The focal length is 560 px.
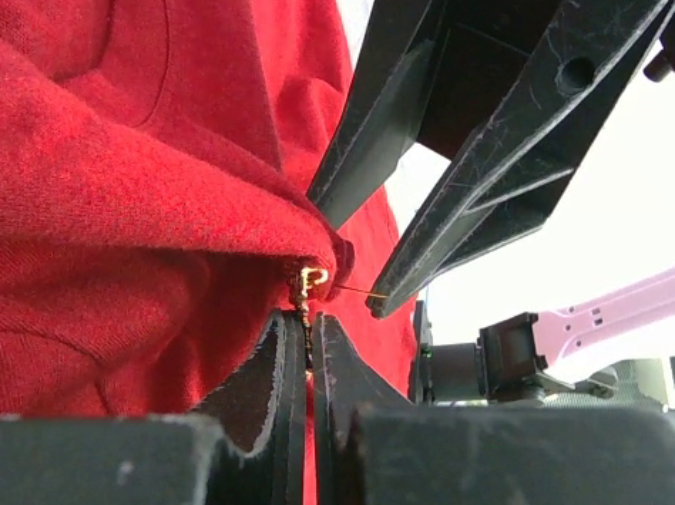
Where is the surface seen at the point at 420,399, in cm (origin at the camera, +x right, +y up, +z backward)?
(8.6, -15.1, -57.9)

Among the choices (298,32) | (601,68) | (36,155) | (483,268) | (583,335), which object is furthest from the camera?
(483,268)

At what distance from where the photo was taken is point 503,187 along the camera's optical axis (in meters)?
0.161

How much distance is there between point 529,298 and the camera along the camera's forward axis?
911 mm

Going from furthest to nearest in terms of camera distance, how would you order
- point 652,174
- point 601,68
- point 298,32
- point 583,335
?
point 652,174 > point 583,335 > point 298,32 > point 601,68

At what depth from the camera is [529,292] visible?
90.4cm

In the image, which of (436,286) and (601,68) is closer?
(601,68)

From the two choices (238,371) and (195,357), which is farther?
(195,357)

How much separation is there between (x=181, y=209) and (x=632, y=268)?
2.882ft

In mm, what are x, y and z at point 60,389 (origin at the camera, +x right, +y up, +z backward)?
(-64, -31, -126)

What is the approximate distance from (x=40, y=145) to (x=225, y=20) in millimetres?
104

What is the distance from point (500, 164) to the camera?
0.144 m

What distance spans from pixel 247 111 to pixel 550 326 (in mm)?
445

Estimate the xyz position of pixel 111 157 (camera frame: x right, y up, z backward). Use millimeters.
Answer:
(-43, 18, -105)

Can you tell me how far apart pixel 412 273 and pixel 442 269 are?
0.85 inches

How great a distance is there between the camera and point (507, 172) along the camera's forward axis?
6.44 inches

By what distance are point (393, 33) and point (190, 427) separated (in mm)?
139

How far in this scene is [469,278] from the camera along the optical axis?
2.976 feet

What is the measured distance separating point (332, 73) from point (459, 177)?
0.239 meters

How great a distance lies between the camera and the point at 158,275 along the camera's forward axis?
14.9cm

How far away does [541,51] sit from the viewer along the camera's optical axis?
5.40 inches

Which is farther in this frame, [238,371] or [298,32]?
[298,32]

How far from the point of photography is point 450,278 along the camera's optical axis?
2.993 ft
